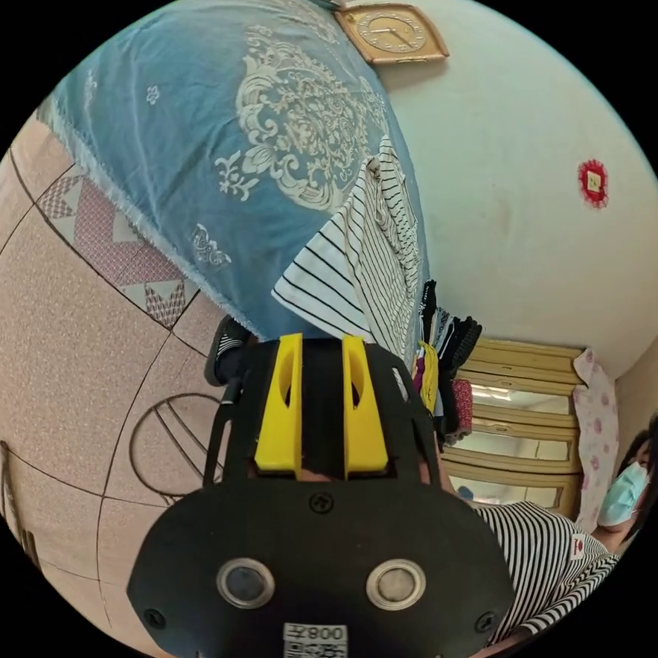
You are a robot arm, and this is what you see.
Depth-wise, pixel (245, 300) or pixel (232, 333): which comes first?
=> Pixel (245, 300)
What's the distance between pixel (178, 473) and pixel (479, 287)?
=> About 248.5 cm
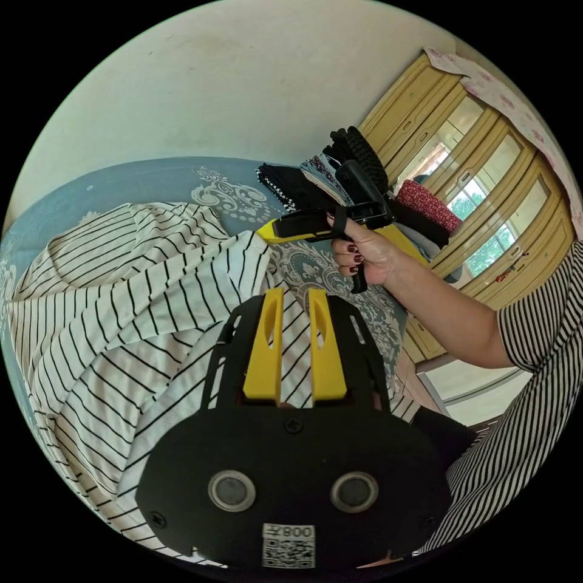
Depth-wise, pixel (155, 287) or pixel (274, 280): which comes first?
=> Pixel (155, 287)
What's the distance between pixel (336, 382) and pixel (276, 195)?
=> About 79.3 cm
